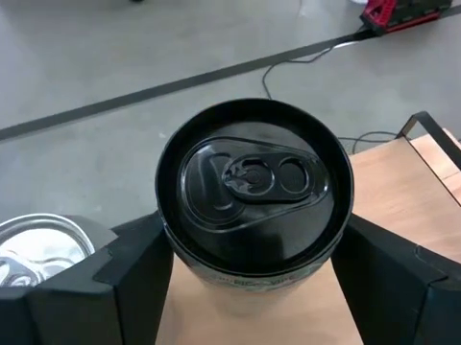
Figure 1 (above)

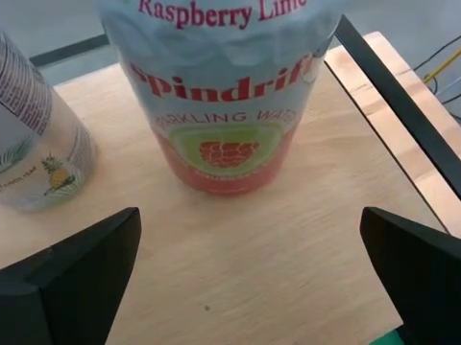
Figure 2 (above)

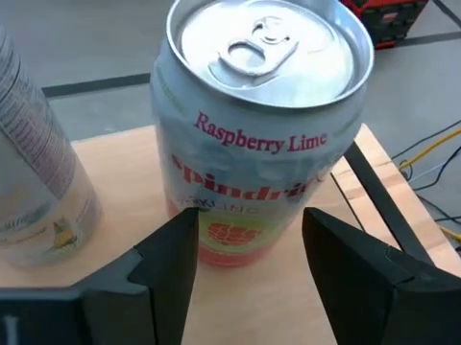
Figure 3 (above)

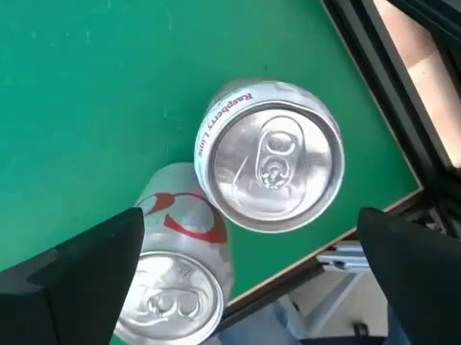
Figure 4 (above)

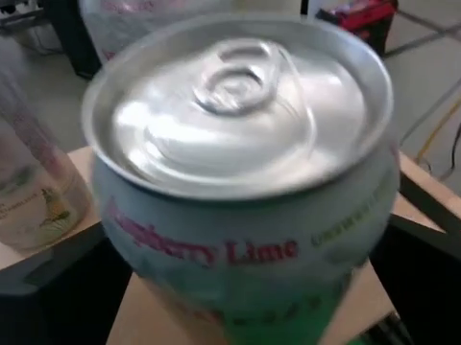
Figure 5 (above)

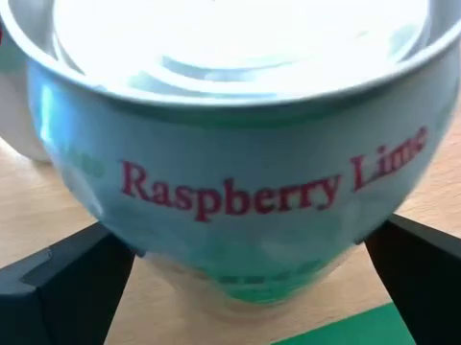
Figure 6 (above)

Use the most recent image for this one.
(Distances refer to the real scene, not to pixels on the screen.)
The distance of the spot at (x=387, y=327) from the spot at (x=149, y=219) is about 0.4 ft.
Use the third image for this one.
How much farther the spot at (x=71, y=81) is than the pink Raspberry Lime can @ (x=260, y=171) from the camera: 4.7 ft.
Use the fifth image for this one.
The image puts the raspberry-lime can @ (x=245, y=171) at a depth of 0.2 ft.
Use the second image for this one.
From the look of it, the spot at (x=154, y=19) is 0.2 ft from the camera.
